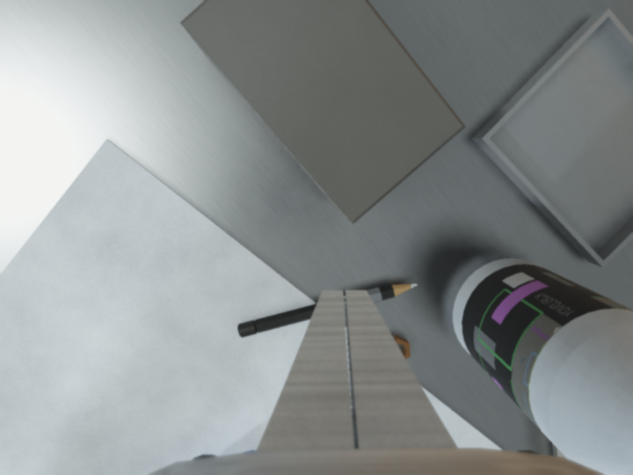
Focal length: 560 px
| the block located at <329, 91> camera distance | 8 inches |
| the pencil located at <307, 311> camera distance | 12 inches |
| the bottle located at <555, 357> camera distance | 8 inches |
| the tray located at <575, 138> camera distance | 12 inches |
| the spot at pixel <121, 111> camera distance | 11 inches |
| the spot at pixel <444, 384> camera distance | 13 inches |
